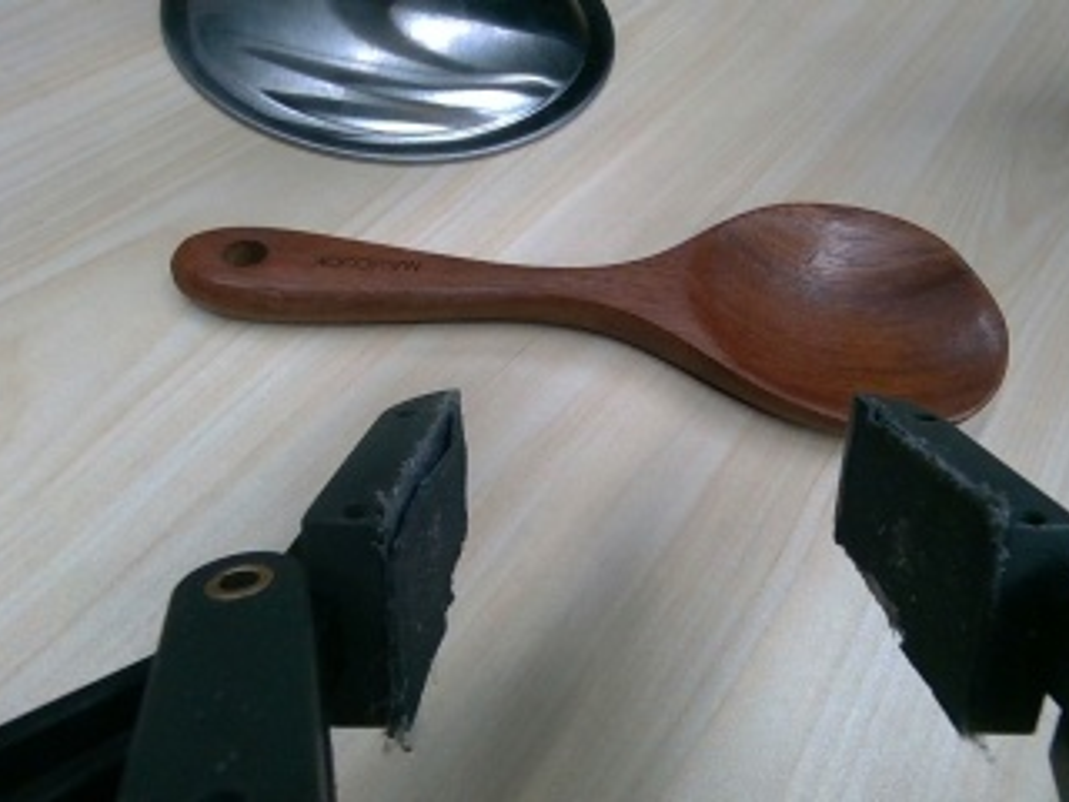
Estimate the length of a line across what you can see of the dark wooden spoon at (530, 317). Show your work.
Physical span ≈ 20.5 cm
Endpoints: (225, 317), (1000, 317)
Span in the image = 1000 - 225 = 775 px
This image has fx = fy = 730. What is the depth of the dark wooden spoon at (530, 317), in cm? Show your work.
Depth = focal length × physical span / span in the image = 730 × 20.5 / 775 = 19.3 cm
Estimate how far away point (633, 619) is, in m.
0.16
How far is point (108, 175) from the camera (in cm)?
19.4
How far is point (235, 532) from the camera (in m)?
0.15
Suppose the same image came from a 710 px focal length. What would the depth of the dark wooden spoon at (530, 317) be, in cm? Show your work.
Depth = focal length × physical span / span in the image = 710 × 20.5 / 775 = 18.8 cm
